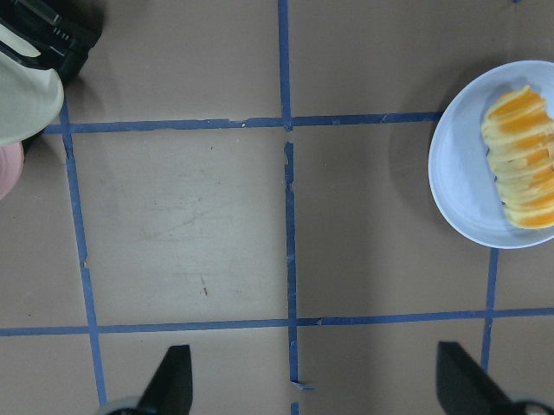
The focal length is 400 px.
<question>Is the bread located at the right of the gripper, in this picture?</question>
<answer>yes</answer>
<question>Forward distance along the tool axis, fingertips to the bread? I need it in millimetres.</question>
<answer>251 millimeters ahead.</answer>
